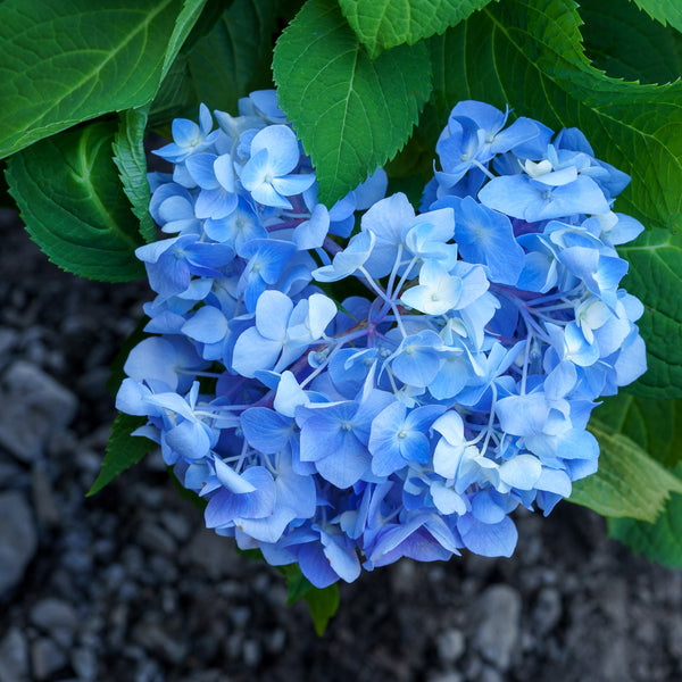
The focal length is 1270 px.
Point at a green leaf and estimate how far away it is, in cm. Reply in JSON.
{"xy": [77, 204], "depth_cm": 43.9}
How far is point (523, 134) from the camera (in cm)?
40.9
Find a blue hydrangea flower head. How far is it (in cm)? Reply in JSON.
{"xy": [381, 337], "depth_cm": 39.2}
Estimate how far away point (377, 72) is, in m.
0.435
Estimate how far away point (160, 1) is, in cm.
46.9
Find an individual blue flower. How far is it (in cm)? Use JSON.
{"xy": [485, 239], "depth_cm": 39.3}
